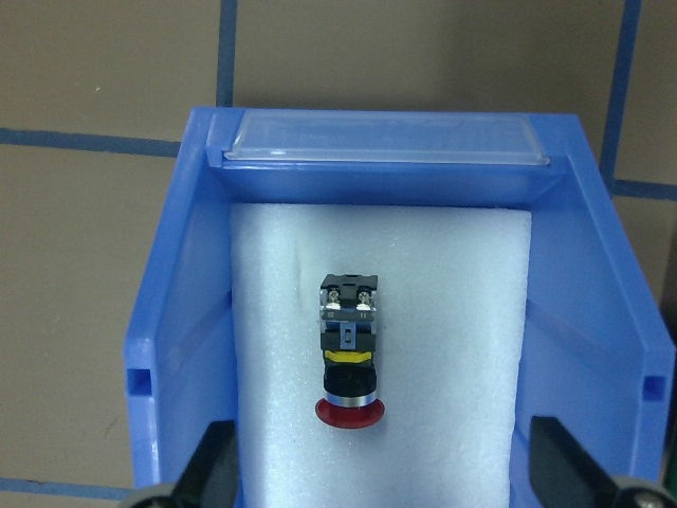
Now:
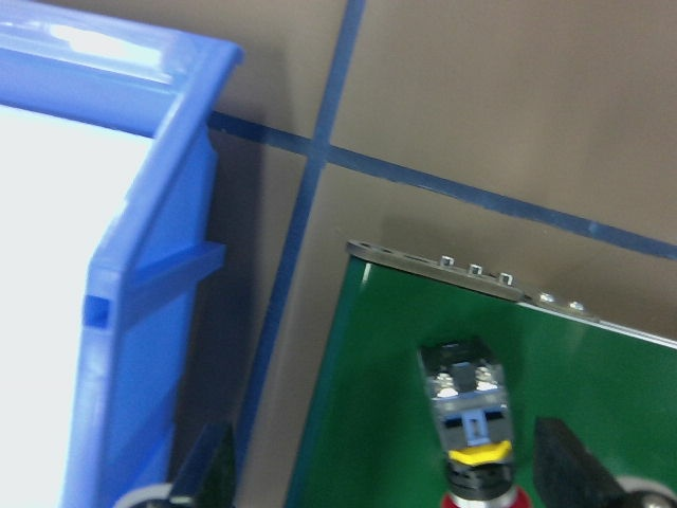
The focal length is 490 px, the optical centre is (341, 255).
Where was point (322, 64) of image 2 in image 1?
[603, 109]
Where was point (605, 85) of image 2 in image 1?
out of view
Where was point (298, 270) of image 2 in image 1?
hidden
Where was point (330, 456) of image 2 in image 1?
out of view
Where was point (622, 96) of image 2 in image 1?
out of view
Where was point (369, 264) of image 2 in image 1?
out of view
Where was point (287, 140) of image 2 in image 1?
hidden
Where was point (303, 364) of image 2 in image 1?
hidden
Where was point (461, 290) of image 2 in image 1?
out of view
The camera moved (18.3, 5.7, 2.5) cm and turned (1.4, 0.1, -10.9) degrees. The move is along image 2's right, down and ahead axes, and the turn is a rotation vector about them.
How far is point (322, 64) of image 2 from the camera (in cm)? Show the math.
Same point in image 1: (603, 109)
Lens distortion: small
With the camera's turn undone = (603, 109) rotated by (-1.4, -0.1, 10.9) degrees = (622, 174)
Disparity in x = 622 - 322 = 300 px
Pixels from centre = 622 - 341 = 281 px
Depth = (focal length * move right - pixels from centre * move ahead) / disparity = (490 * 18.3 - 281 * 2.5) / 300 = (8967 - 702.5) / 300 = 8264.5 / 300 = 27.5 cm
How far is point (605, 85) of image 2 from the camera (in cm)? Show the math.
Same point in image 1: out of view, so can't triangulate
Depth ≈ 27.3 cm
